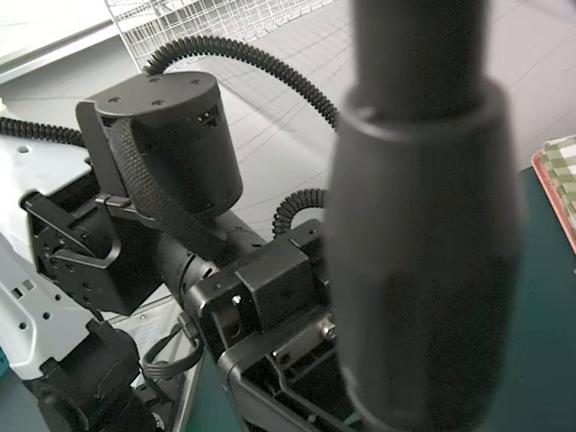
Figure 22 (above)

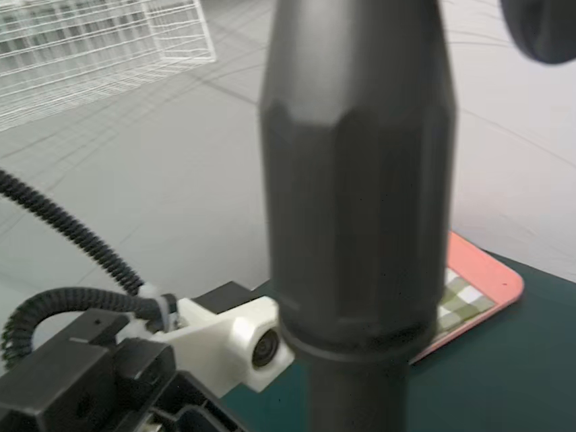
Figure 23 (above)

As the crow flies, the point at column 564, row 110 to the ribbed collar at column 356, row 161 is 522mm.
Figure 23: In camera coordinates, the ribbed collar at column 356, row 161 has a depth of 53mm.
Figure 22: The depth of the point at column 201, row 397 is 559mm.
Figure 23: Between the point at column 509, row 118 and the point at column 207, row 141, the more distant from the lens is the point at column 207, row 141.
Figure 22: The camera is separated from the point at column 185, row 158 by 221mm.
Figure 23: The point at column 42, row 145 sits 561mm from the camera.
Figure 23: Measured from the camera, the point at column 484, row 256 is 605mm away.
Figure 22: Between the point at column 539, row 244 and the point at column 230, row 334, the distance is 483mm.
